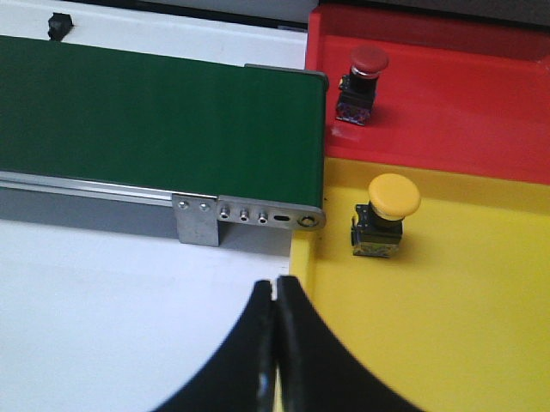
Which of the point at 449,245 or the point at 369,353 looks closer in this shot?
the point at 369,353

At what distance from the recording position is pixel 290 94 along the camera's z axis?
0.376 m

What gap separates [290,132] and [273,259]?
10.8cm

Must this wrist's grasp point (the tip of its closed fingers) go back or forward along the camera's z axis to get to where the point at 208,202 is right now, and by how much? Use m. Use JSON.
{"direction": "forward", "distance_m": 0.192}

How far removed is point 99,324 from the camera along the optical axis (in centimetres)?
31.5

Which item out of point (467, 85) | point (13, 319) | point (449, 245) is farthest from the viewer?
point (467, 85)

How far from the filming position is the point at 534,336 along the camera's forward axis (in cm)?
33.1

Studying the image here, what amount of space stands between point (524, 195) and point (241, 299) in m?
0.274

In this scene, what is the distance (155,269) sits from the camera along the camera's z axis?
1.128 ft

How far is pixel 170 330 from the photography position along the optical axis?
31.6cm

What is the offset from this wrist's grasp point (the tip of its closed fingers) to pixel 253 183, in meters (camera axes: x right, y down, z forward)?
(-0.017, -0.041, 0.199)

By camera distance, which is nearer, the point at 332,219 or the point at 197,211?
the point at 197,211

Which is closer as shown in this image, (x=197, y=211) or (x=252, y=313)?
(x=252, y=313)

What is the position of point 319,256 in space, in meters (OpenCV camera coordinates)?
(0.040, 0.051, 0.360)

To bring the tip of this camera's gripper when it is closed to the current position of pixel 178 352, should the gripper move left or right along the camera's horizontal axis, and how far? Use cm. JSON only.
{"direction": "left", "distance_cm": 7.1}

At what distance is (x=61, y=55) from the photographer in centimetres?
38.1

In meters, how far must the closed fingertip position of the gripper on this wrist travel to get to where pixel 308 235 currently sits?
0.223

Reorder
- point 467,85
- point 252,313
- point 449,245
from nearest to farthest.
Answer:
point 252,313, point 449,245, point 467,85

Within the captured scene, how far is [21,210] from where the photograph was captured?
14.48 inches

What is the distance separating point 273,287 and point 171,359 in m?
0.090

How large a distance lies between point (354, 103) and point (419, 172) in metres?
0.102

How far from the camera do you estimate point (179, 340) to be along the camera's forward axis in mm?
313

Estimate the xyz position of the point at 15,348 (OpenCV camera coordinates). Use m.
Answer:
(-0.181, 0.108, 0.302)

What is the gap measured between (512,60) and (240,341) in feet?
1.927

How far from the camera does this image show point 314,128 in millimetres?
354

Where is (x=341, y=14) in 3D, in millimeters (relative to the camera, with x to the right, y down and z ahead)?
(85, -226, 528)

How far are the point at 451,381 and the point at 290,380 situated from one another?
0.928 ft
